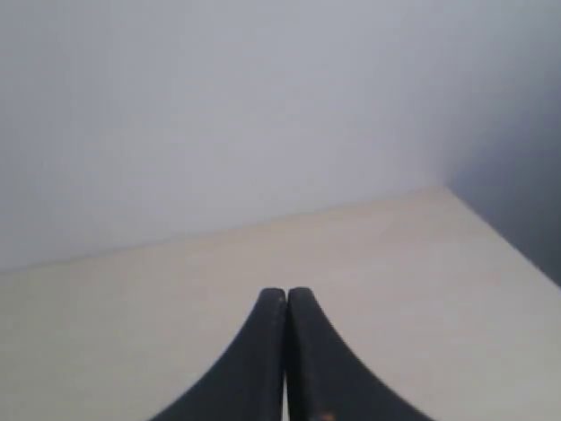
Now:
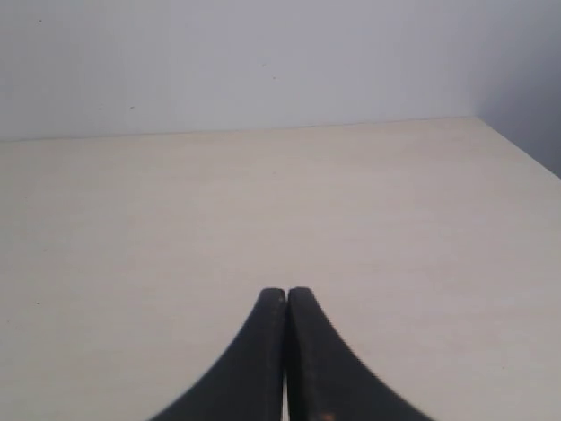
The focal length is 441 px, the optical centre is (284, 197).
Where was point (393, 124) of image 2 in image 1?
[369, 202]
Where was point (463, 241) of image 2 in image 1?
[438, 333]
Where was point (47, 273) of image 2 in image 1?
[74, 414]
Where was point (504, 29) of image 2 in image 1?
[455, 114]
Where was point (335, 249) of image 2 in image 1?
hidden
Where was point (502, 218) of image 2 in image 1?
[471, 303]
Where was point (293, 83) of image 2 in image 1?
[274, 182]
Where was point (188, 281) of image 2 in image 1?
hidden
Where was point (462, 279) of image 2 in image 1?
[439, 377]
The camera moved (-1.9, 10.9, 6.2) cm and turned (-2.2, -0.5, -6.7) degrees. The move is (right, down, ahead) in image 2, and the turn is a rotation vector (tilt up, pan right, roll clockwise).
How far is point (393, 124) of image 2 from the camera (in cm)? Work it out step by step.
Same point in image 1: (369, 202)
Lens distortion: small
Without the rotation = (369, 202) rotated by (2.2, 0.5, 6.7) degrees = (373, 195)
Parallax in y = 195 − 124 = 71 px
Pixels from centre = 195 − 197 = -2 px
Depth = (focal length × move down − pixels from centre × move ahead) / parallax = (441 × 10.9 − (-2) × 6.2) / 71 = (4806.9 − (-12.4)) / 71 = 4819.3 / 71 = 67.9 cm
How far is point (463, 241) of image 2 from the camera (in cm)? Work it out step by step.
Same point in image 1: (438, 333)
Lens distortion: small
Without the rotation = (438, 333) rotated by (2.2, 0.5, 6.7) degrees = (425, 332)
Parallax in y = 332 − 241 = 91 px
Pixels from centre = 332 − 197 = 135 px
Depth = (focal length × move down − pixels from centre × move ahead) / parallax = (441 × 10.9 − 135 × 6.2) / 91 = (4806.9 − 837) / 91 = 3969.9 / 91 = 43.6 cm
